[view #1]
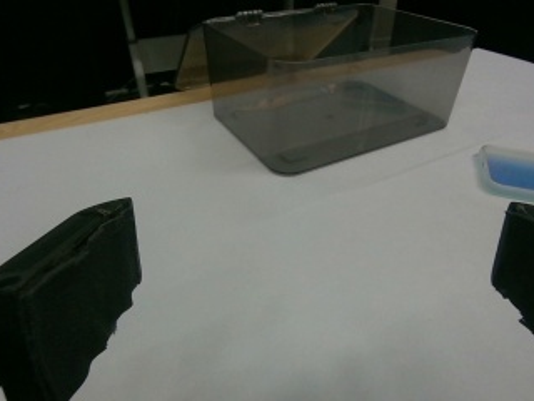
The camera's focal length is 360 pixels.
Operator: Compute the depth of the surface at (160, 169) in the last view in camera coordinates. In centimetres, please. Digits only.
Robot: 33.1
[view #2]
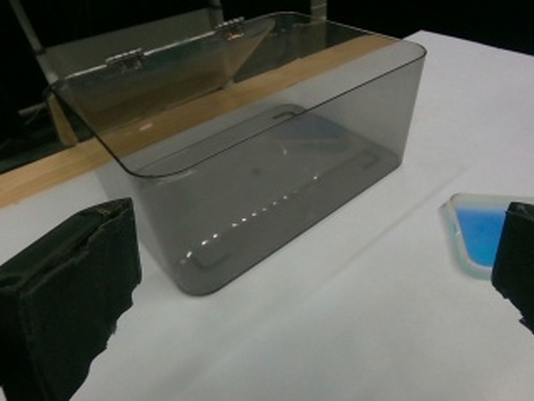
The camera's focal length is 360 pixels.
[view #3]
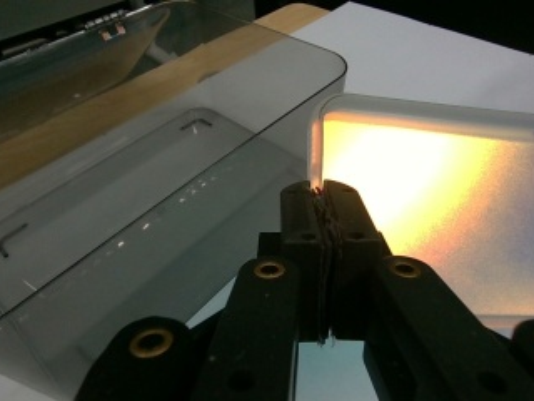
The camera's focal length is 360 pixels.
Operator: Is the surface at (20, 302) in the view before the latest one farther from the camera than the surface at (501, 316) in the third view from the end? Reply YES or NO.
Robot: NO.
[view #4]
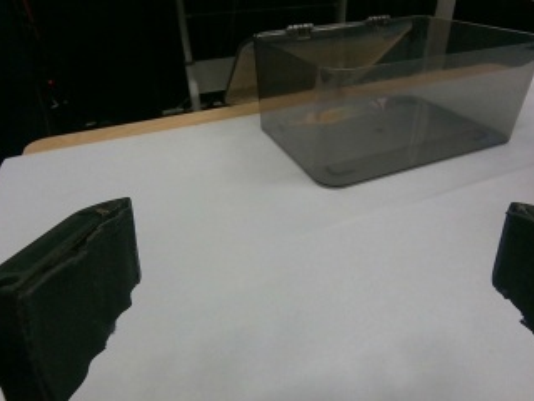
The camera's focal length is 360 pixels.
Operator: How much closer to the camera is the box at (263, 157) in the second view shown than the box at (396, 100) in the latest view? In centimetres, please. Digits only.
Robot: 7.8
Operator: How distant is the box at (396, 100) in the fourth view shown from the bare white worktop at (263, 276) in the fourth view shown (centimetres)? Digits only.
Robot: 17.0
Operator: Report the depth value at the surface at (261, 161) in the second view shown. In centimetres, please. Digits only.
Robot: 20.1
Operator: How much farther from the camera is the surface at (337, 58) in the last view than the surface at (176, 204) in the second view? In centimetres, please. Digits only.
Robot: 24.7
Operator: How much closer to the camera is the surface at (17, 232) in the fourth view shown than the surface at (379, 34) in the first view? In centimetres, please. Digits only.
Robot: 17.1
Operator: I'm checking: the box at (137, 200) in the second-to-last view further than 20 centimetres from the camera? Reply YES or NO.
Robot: YES.
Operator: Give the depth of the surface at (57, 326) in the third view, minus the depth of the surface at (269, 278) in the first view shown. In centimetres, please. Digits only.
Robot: -9.1
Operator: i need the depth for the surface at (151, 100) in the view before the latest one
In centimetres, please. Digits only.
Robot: 33.5
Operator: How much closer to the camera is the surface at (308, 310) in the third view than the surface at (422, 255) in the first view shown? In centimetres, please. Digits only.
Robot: 16.2
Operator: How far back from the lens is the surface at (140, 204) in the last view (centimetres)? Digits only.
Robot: 30.4
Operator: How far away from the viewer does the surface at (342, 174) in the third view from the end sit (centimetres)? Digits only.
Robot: 26.3
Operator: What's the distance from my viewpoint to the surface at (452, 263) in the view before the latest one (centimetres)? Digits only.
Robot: 12.5
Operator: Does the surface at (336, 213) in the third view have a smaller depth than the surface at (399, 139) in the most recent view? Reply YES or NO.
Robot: YES.
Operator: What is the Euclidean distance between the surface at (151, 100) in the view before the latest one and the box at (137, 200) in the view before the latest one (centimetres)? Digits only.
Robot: 10.6
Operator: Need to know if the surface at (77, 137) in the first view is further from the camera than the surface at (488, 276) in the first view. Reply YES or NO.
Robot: YES.
